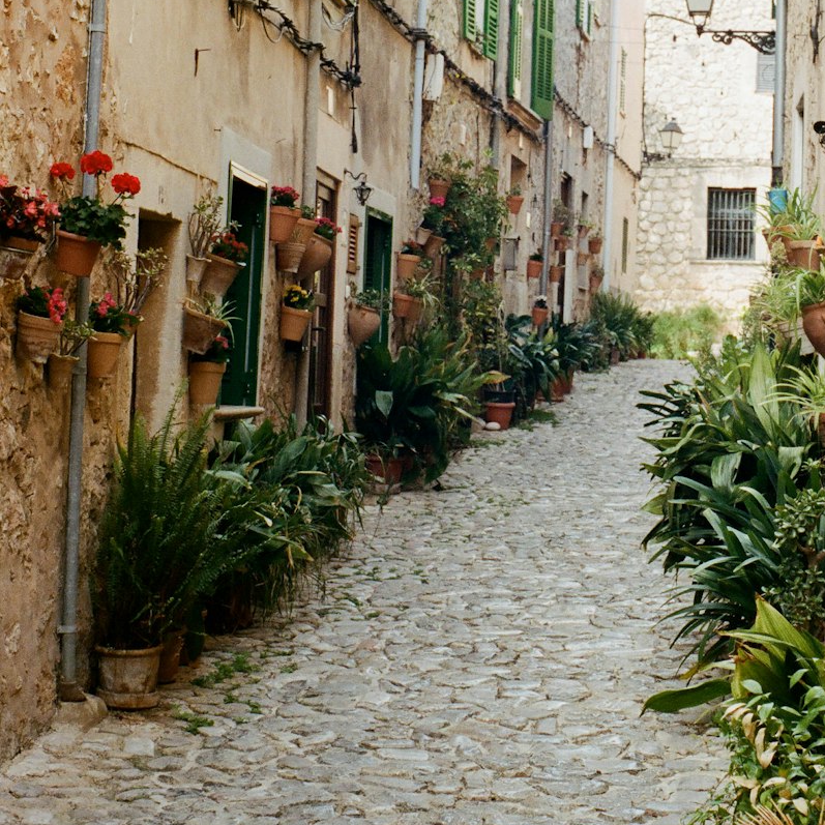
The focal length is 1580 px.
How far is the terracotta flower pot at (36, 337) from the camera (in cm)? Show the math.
Edges: (40, 316), (40, 363)
True size ~ 17.0 cm
Size in pixels = 363 - 316 = 47 px
Depth = focal length * true size / size in pixels = 1580 * 17.0 / 47 = 571.5 cm
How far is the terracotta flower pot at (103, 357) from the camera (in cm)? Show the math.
Edges: (103, 332), (103, 383)
True size ~ 20.2 cm
Size in pixels = 383 - 332 = 51 px
Depth = focal length * true size / size in pixels = 1580 * 20.2 / 51 = 625.8 cm
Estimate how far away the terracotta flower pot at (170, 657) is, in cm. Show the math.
Edges: (175, 631), (164, 684)
True size ~ 22.6 cm
Size in pixels = sqrt((175 - 164)**2 + (684 - 631)**2) = 54 px
Depth = focal length * true size / size in pixels = 1580 * 22.6 / 54 = 661.3 cm
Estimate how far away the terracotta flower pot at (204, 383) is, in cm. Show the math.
Edges: (203, 360), (203, 411)
True size ~ 25.5 cm
Size in pixels = 411 - 360 = 51 px
Depth = focal length * true size / size in pixels = 1580 * 25.5 / 51 = 790.0 cm
